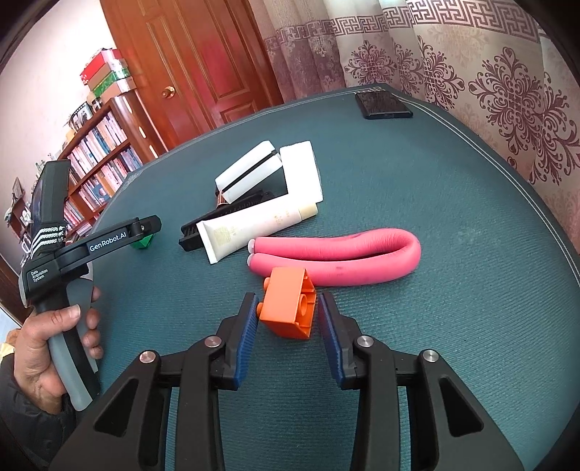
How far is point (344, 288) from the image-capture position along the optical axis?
135 mm

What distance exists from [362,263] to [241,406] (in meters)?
0.111

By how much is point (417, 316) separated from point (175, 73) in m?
1.327

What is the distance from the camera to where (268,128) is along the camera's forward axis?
0.362m

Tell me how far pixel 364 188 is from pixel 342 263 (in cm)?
9.1

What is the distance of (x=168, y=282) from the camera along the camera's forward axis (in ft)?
0.615

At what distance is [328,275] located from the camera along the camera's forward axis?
0.424ft

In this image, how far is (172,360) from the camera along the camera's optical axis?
6.7 cm

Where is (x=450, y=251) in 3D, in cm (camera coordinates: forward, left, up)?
(12.3, -11.3, -0.6)

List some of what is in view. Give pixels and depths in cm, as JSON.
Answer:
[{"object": "soft pink foam roller", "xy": [340, 259], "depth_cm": 14.0}, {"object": "white foam block", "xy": [252, 176], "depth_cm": 19.0}, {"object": "black phone", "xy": [382, 105], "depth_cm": 29.1}, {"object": "white squeeze tube", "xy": [253, 228], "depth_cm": 17.5}, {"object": "orange block", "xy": [288, 309], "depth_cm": 10.5}, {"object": "flat white slab", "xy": [302, 170], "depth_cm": 19.1}]

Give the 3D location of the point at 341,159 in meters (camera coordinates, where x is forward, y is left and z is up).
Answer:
(0.227, -0.060, 0.090)

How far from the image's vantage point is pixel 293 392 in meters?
0.103

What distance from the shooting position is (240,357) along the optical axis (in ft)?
0.233

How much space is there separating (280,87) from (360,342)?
800 mm

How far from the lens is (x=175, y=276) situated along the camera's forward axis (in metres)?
0.190

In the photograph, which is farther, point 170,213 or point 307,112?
point 307,112

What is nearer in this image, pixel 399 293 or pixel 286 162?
pixel 399 293

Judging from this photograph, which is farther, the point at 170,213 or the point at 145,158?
the point at 145,158
